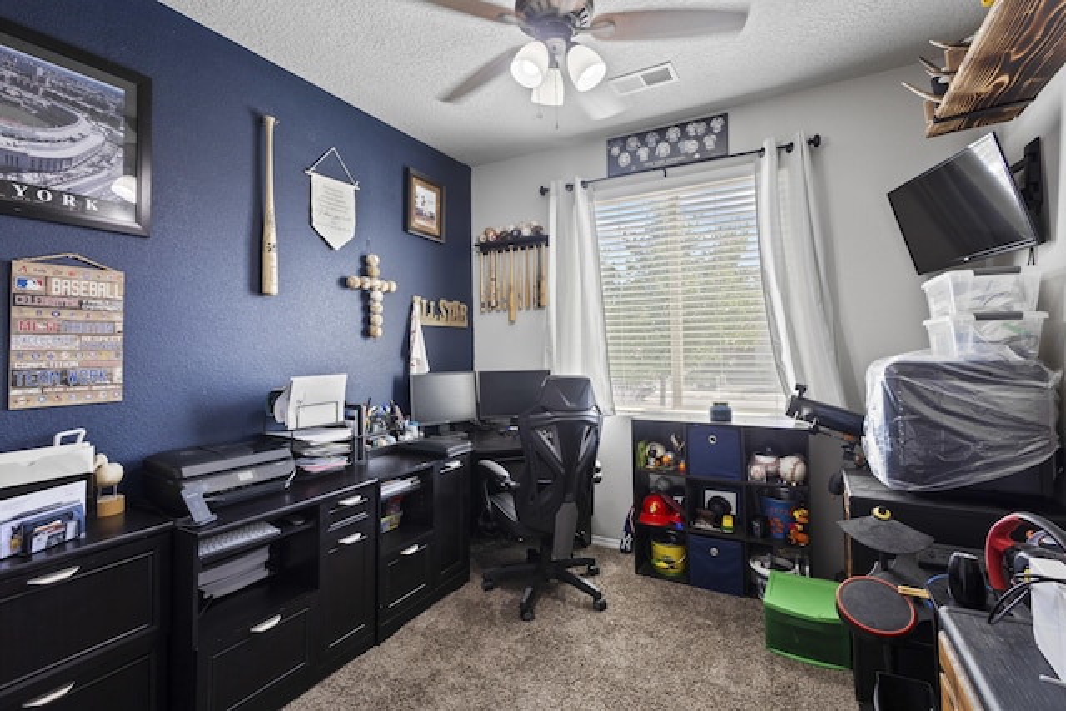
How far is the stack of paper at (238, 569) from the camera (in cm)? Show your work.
Edges: (198, 587), (269, 558)
Actual size ≈ 30.0 cm
Size in the image = sqrt((269 - 198)^2 + (587 - 558)^2) = 77 px
Focal length ≈ 470 px
Distance from the camera = focal length * actual size / size in the image = 470 * 30.0 / 77 = 183.1 cm
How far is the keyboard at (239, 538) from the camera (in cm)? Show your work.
Edges: (197, 553), (278, 527)
Actual size ≈ 30.6 cm
Size in the image = sqrt((278 - 197)^2 + (553 - 527)^2) = 85 px
Distance from the camera = focal length * actual size / size in the image = 470 * 30.6 / 85 = 169.2 cm
